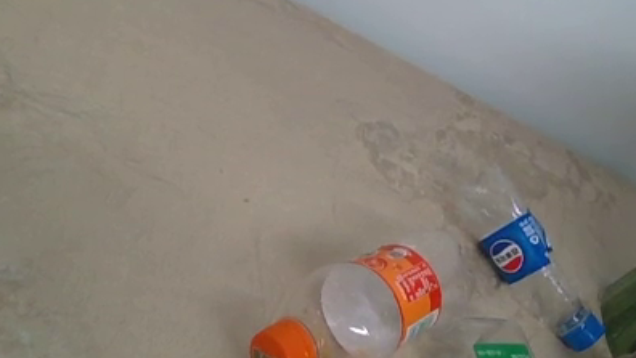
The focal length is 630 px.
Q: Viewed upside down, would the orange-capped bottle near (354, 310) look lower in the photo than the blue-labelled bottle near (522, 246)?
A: No.
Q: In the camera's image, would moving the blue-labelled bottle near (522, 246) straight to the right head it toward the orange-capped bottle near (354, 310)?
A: No.
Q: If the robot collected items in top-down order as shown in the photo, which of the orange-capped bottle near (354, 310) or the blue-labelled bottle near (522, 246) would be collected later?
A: The orange-capped bottle.
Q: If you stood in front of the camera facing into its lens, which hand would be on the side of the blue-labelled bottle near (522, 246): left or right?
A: Left.
